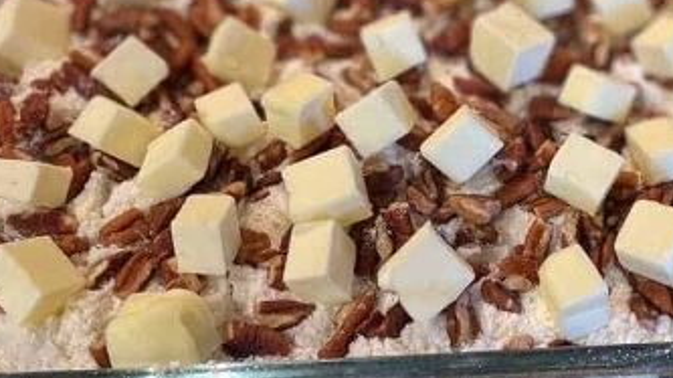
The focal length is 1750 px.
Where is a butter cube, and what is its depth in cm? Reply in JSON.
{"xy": [160, 330], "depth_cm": 39.8}
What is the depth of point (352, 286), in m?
0.422
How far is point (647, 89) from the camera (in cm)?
47.4
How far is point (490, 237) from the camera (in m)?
0.432
